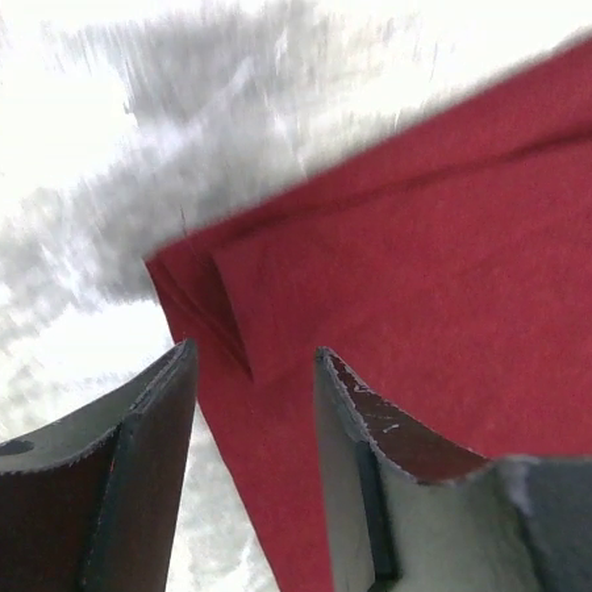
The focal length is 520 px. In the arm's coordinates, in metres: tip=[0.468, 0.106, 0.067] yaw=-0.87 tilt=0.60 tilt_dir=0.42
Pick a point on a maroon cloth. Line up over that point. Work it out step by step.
Maroon cloth: at (496, 263)
Spot straight below the gripper: (236, 307)
Error right in the picture ≈ 0.108 m
Error up in the picture ≈ 0.012 m
Picture right, in the arm's axes = (cos(yaw), sin(yaw)) = (cos(-0.87), sin(-0.87)) = (0.645, -0.764)
Picture up, in the arm's axes = (-sin(yaw), cos(yaw)) = (0.764, 0.645)
Move = error right × picture right + error up × picture up = 0.108 × (0.645, -0.764) + 0.012 × (0.764, 0.645) = (0.079, -0.075) m
Target = tip + move = (0.468, 0.106) + (0.079, -0.075) = (0.547, 0.031) m
Distance to move = √(0.079² + (-0.075)²) = 0.109 m
Lined up already (within 0.02 m)? 0.109 ≥ 0.02, so no
